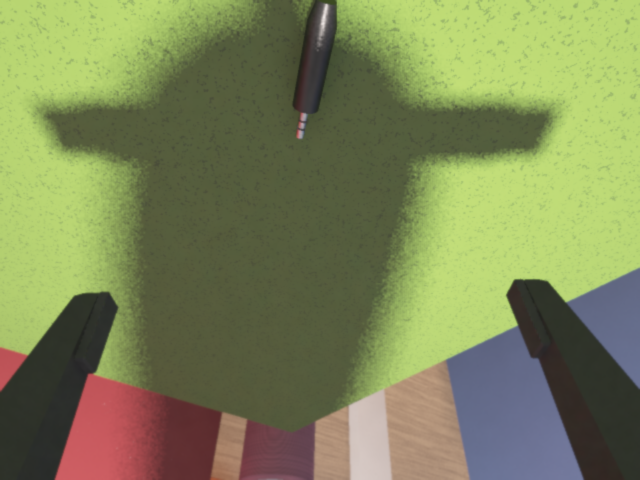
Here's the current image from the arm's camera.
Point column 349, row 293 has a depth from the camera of 26 cm.
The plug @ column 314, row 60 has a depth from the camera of 15 cm.
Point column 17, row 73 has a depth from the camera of 16 cm.
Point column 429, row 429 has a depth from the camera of 228 cm.
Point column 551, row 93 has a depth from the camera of 16 cm.
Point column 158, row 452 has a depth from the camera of 53 cm.
